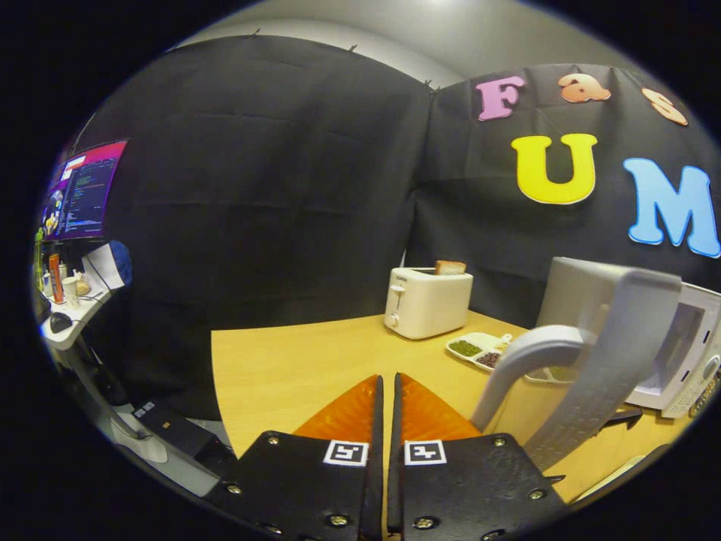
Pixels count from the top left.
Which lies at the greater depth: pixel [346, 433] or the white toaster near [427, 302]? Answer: white toaster near [427, 302]
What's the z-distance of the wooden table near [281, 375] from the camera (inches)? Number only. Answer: 13.1
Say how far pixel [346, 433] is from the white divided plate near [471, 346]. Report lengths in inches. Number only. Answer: 17.4
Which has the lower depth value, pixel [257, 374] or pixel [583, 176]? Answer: pixel [257, 374]
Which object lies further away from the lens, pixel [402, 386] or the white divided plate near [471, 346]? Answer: white divided plate near [471, 346]
